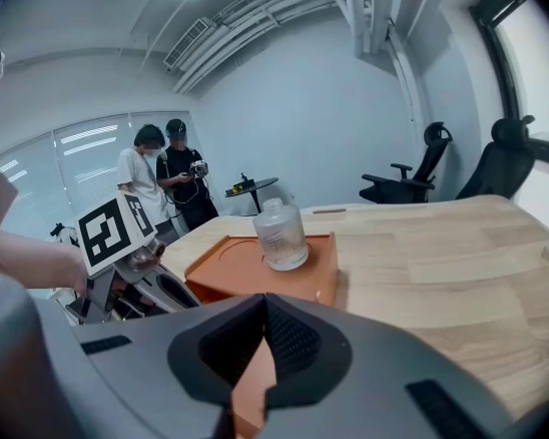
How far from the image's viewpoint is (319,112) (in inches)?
64.38

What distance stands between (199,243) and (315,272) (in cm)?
52.5

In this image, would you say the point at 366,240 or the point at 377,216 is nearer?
the point at 366,240

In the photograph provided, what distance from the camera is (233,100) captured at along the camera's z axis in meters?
1.977

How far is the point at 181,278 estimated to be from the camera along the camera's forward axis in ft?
1.204

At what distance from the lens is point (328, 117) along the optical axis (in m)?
1.619

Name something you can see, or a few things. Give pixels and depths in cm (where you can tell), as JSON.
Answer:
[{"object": "light wooden table", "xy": [462, 253]}, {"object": "small jar", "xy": [282, 234], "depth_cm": 19.0}, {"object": "box", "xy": [271, 274], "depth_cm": 20.8}]

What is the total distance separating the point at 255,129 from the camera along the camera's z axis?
2.065 metres

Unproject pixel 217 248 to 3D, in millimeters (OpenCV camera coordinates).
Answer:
(-124, 63, 316)

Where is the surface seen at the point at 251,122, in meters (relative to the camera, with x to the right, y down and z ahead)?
(-0.323, -1.460, 2.039)

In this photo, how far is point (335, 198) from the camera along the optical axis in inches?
80.52

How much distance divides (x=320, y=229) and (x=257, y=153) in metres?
2.104

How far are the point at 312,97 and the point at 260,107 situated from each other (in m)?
0.739

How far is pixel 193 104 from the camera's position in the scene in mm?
2140

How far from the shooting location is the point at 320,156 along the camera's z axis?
1.885 meters

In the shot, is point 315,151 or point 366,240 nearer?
point 366,240

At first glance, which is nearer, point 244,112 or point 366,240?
point 366,240

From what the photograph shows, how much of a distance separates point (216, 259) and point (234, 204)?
8.580ft
